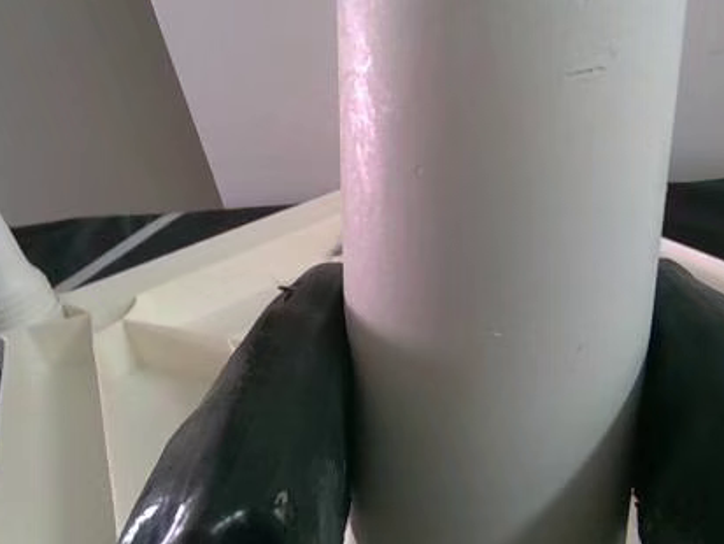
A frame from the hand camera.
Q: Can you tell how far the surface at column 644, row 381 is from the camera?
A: About 0.073 m.
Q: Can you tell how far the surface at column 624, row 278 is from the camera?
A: About 0.067 m.
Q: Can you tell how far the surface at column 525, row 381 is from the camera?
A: About 0.067 m.
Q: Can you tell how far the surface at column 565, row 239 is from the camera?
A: About 0.064 m.
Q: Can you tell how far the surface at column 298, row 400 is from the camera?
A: About 0.066 m.
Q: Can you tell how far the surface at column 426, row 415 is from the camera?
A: About 0.071 m.
